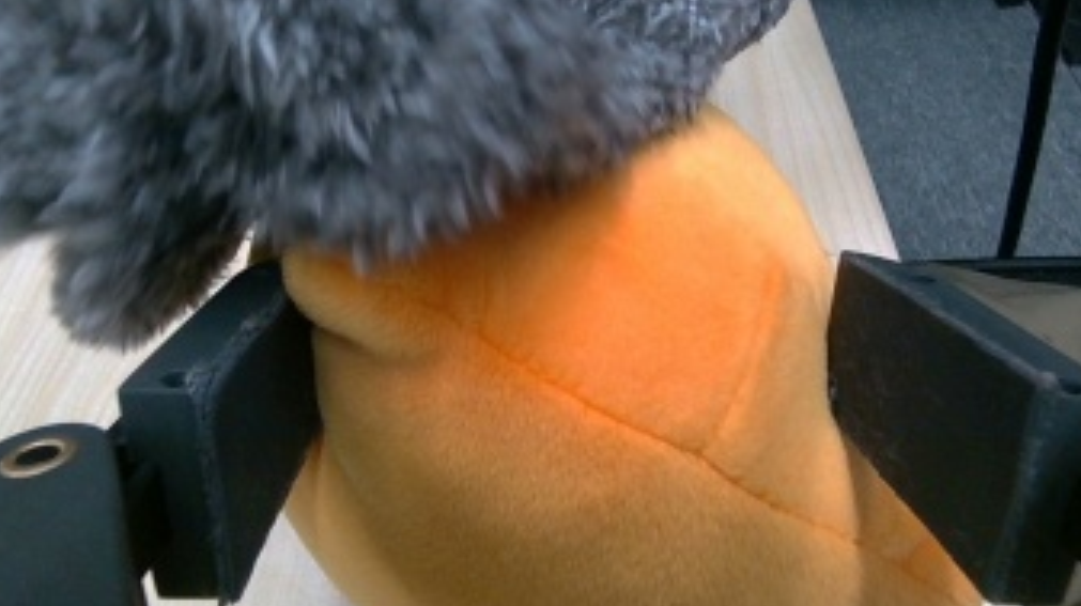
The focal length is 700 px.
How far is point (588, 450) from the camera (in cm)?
8.1
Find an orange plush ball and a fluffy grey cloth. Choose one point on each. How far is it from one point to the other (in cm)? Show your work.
Orange plush ball: at (591, 424), depth ≈ 8.1 cm
Fluffy grey cloth: at (287, 72), depth ≈ 7.1 cm
Difference across the image ≈ 5.0 cm
Depth difference = 8.1 − 7.1 = 1.0 cm
Straight-line distance = √(difference across the image² + depth difference²) = √(5.0² + 1.0²) = 5.1 cm
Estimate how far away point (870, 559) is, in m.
0.087
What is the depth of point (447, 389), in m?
0.080
